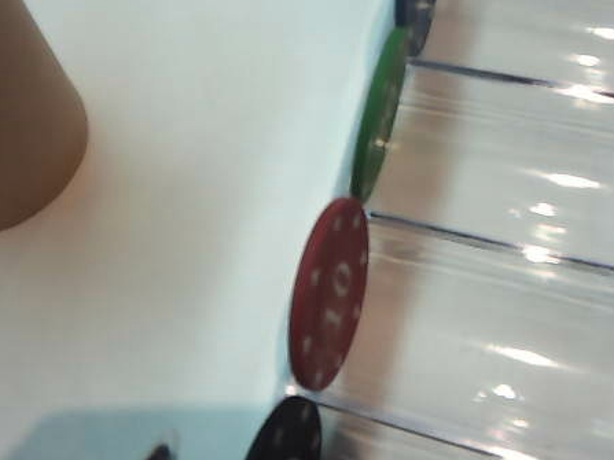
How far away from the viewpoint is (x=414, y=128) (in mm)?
156

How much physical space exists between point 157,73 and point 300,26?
1.63 inches

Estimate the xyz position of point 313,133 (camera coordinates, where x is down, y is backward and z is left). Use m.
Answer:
(-0.025, -0.160, -0.002)

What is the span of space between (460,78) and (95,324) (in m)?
0.109

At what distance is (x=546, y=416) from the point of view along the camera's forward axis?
0.131 m

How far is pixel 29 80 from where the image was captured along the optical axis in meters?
0.134

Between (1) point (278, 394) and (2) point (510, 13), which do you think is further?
(2) point (510, 13)

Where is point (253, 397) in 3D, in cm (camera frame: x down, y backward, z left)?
(3.7, -13.8, 1.2)

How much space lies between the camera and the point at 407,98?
0.523 feet

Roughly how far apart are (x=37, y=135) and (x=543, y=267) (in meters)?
0.119

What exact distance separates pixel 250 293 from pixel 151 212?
1.33 inches

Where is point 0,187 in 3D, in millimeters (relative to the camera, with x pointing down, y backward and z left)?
(-10, -141, 70)

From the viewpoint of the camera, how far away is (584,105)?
0.506ft

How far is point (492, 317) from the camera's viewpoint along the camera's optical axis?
0.455ft

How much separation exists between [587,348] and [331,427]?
5.7 cm

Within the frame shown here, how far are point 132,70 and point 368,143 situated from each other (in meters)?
0.084

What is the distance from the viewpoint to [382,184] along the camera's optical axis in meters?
0.152

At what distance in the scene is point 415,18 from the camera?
5.75 inches

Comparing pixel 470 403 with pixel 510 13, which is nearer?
pixel 470 403

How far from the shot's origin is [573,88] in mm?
156

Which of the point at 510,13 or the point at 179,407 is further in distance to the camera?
the point at 510,13
